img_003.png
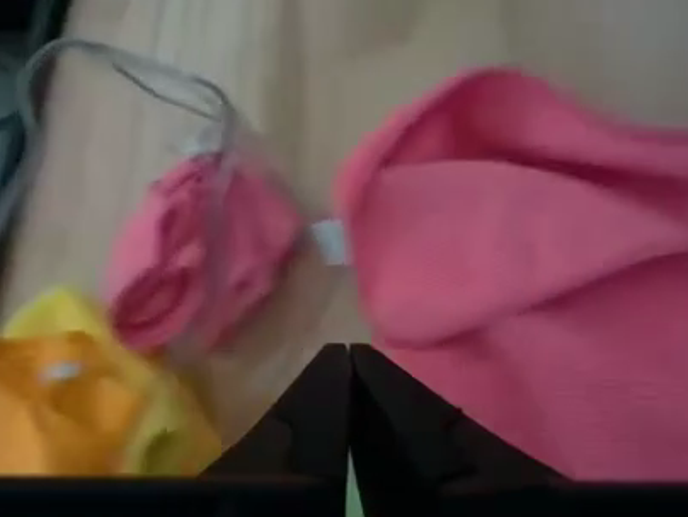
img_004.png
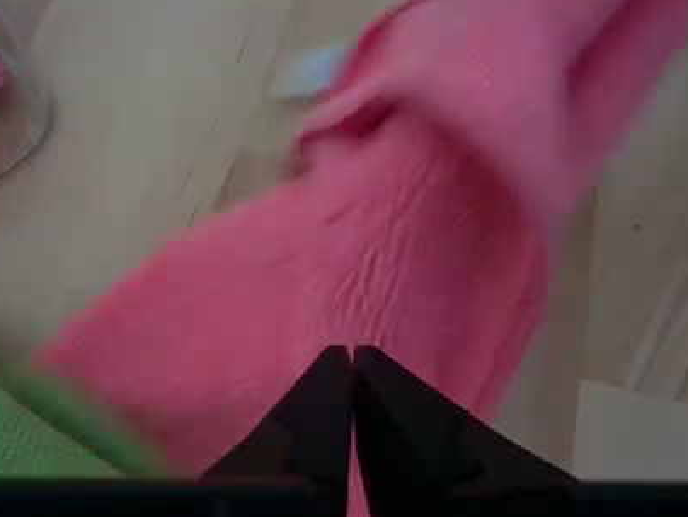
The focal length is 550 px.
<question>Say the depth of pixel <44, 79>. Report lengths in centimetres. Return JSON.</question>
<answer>{"estimate_cm": 23.0}</answer>
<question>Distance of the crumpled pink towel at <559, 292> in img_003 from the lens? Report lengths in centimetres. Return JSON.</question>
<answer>{"estimate_cm": 18.7}</answer>
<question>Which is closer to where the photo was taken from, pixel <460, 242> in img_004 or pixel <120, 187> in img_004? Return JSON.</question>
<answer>{"estimate": "pixel <460, 242> in img_004"}</answer>
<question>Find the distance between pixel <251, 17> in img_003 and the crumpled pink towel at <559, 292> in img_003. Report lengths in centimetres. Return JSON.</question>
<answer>{"estimate_cm": 28.1}</answer>
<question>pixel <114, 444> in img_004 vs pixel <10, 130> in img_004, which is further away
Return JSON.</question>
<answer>{"estimate": "pixel <10, 130> in img_004"}</answer>
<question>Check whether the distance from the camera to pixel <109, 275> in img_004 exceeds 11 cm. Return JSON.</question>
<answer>{"estimate": true}</answer>
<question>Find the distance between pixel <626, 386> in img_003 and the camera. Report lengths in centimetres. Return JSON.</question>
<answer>{"estimate_cm": 17.1}</answer>
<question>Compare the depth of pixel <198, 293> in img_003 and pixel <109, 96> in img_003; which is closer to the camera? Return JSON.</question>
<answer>{"estimate": "pixel <198, 293> in img_003"}</answer>
